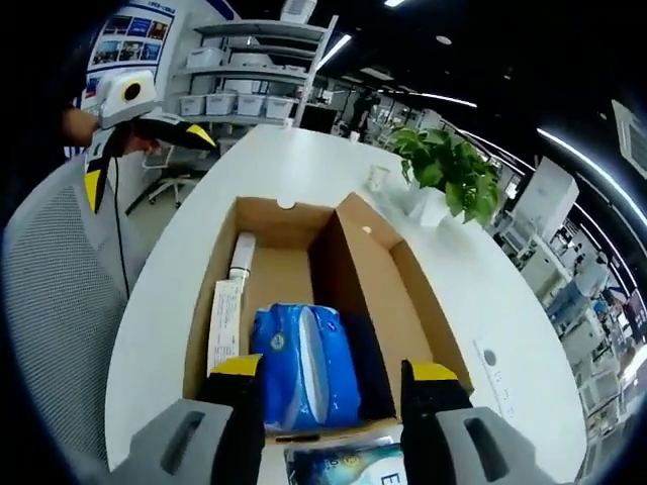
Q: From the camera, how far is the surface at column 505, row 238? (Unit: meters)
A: Somewhere near 2.35 m.
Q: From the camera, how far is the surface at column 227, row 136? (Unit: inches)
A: It's roughly 77 in from the lens.
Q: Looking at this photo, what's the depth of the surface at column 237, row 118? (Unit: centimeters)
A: The depth is 159 cm.
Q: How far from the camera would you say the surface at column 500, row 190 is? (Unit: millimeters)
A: Close to 444 mm.
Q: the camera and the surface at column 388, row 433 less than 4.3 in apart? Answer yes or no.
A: No.
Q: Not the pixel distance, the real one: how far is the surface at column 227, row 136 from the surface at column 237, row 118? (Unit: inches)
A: 19 in
